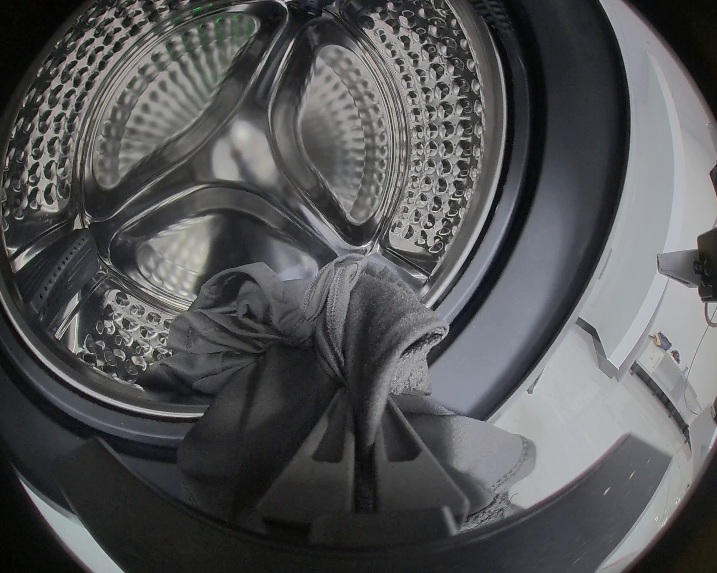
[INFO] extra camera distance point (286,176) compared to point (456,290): 105 millimeters
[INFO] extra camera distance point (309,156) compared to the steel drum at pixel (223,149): 57 millimeters
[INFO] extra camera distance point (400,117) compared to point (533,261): 164 millimeters
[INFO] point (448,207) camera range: 236 millimeters
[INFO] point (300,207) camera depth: 262 millimeters
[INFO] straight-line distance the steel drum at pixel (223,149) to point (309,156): 108 millimeters
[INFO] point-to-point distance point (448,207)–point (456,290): 170 millimeters
